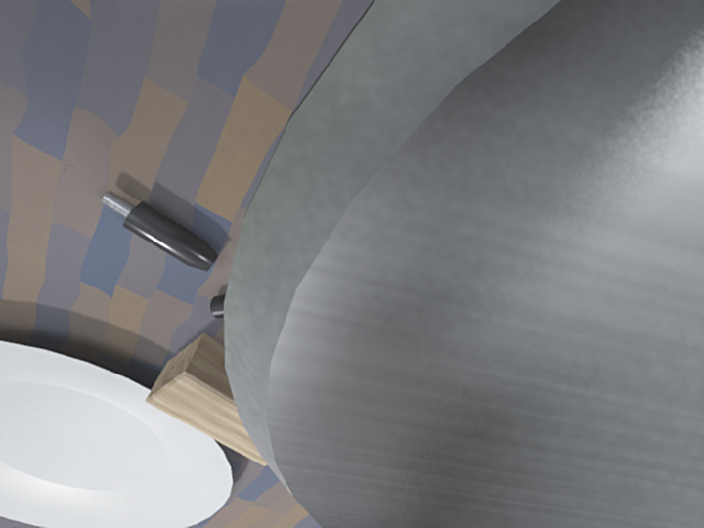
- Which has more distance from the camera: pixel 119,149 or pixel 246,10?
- pixel 119,149
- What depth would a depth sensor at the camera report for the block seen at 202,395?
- around 15.6 centimetres
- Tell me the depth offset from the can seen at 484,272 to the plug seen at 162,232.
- around 11.1 centimetres
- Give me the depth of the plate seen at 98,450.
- around 22.1 centimetres
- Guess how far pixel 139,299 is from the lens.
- around 16.0 centimetres
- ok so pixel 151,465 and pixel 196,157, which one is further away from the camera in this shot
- pixel 151,465
